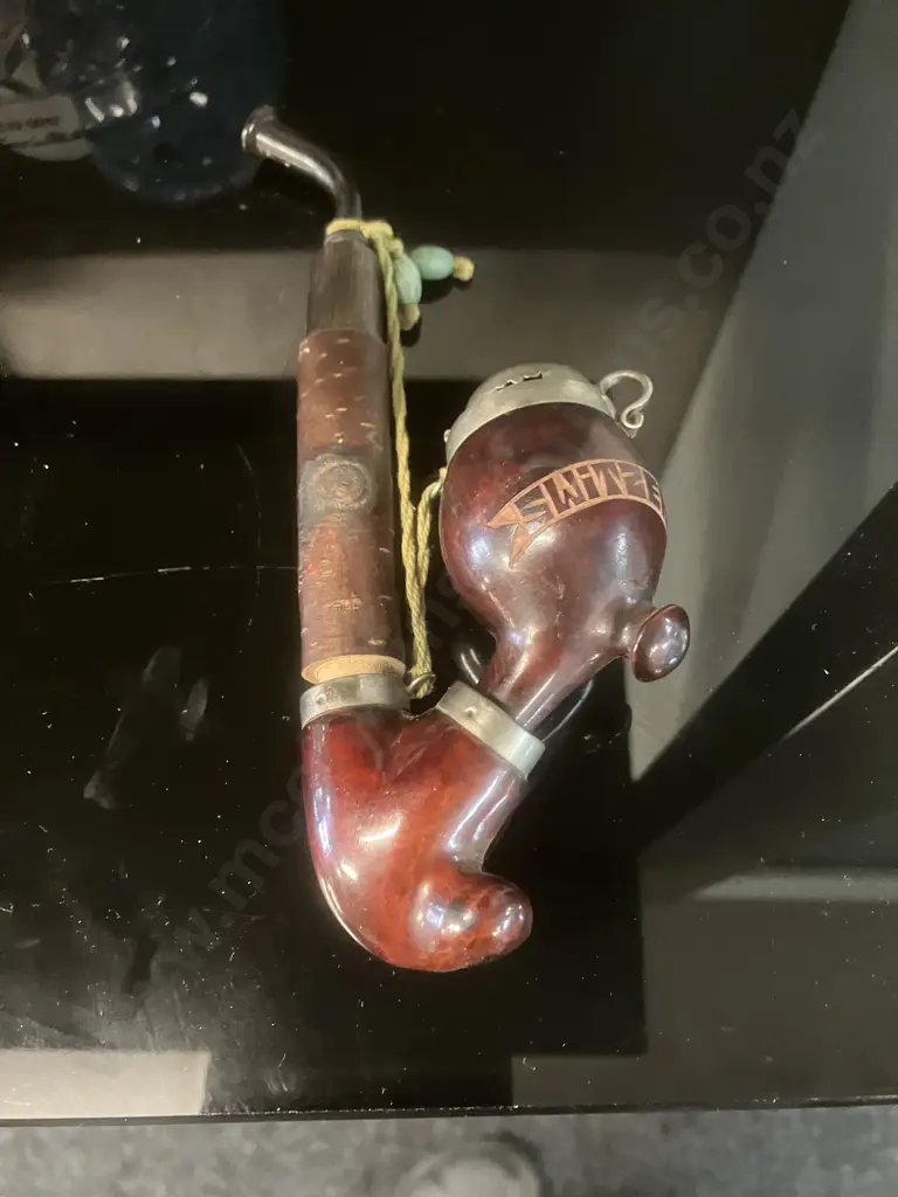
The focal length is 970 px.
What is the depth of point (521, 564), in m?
0.207
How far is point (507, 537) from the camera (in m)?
0.207
